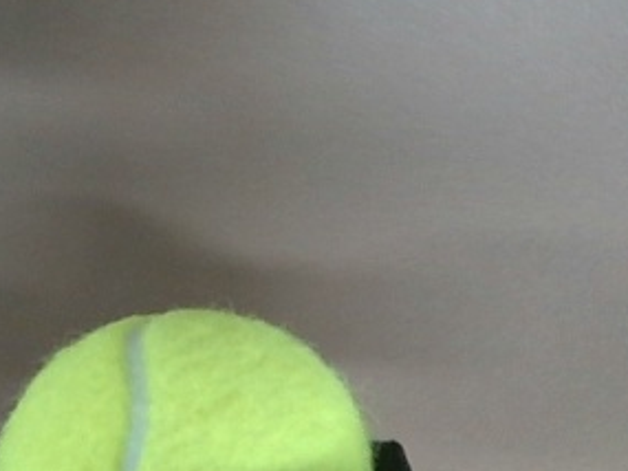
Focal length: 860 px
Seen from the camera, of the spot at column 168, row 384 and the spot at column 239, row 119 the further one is the spot at column 239, row 119.
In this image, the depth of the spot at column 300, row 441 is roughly 0.125m.
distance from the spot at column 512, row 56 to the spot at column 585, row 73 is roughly 0.020m
